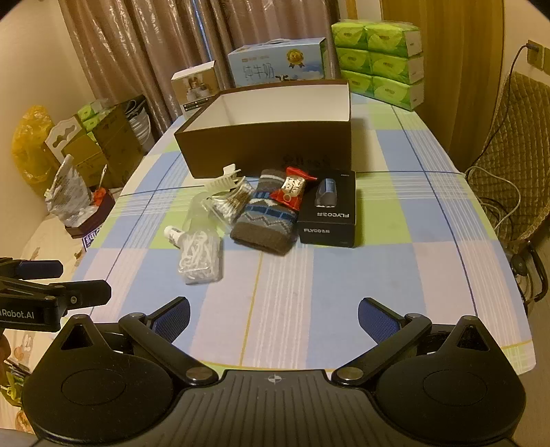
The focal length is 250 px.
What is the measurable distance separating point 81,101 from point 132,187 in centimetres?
169.8

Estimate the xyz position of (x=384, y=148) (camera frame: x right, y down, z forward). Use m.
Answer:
(0.237, -0.194, 0.497)

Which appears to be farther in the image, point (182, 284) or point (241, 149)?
point (241, 149)

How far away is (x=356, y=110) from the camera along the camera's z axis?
63.2 cm

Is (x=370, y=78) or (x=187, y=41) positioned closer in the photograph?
(x=370, y=78)

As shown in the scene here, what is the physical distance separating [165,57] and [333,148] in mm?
1553

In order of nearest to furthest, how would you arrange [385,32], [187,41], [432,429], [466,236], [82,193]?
[432,429] < [466,236] < [385,32] < [82,193] < [187,41]

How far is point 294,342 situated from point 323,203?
0.633ft

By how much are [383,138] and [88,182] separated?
1.397 metres

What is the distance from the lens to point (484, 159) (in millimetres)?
704

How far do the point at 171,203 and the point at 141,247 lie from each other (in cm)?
12.1

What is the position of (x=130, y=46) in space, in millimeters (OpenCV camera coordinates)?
(-942, -1250, 1124)

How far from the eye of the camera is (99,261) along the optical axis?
433 millimetres

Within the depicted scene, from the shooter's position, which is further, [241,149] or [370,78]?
[370,78]

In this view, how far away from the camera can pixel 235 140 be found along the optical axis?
0.442 meters

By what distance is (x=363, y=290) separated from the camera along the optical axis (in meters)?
0.308

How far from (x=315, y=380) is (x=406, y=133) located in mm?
633

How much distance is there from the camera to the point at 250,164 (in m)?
0.480

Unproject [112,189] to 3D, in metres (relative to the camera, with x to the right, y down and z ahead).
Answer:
(-0.869, -0.256, 1.157)

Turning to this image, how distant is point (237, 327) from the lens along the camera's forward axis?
1.002 feet

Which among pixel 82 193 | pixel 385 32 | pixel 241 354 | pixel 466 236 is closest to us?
pixel 241 354

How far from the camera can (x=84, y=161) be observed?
102.3cm

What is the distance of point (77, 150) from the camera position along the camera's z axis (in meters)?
0.971
